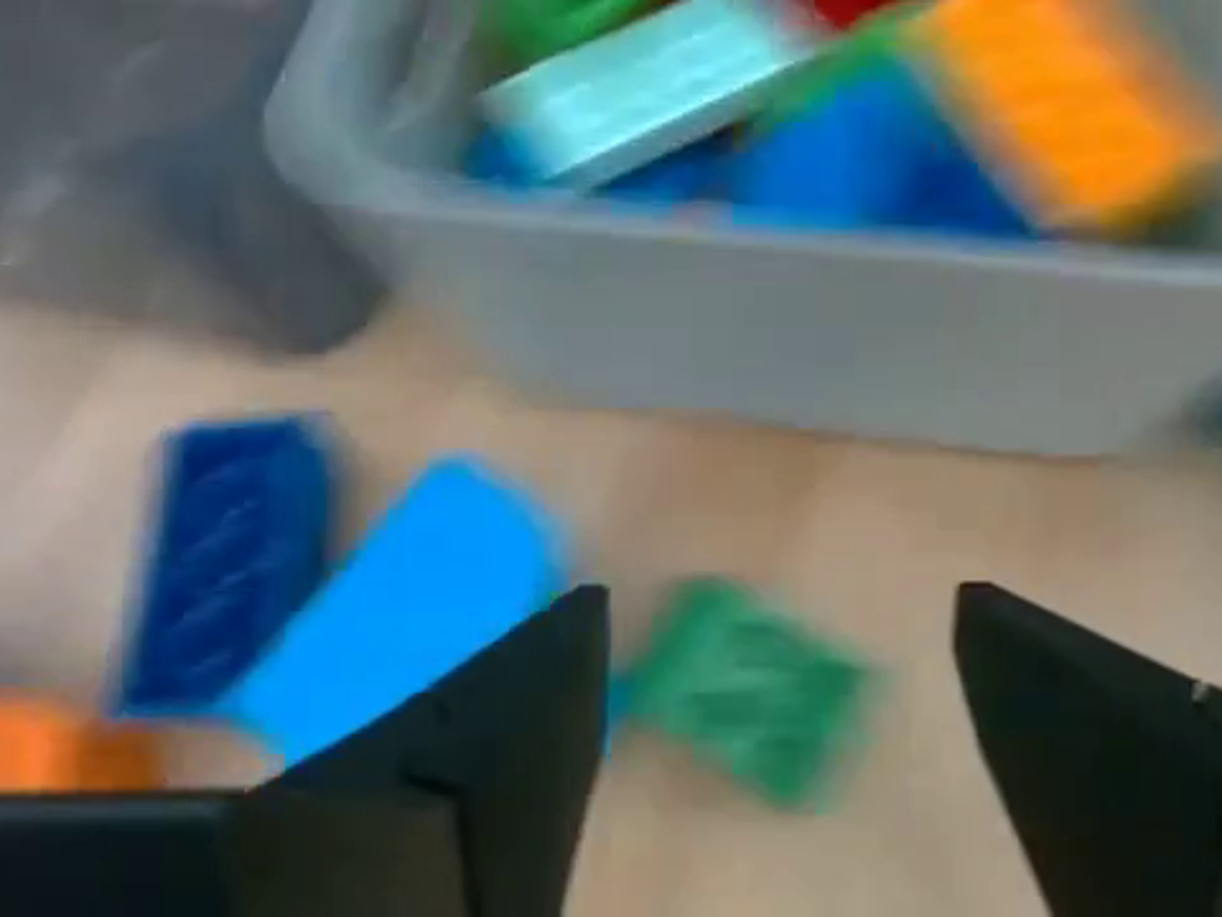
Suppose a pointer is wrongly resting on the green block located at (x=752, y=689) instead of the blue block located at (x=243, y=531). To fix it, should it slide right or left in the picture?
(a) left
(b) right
a
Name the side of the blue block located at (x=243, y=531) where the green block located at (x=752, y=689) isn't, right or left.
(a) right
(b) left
b
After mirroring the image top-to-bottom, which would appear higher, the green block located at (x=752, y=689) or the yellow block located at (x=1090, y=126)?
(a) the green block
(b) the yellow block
a
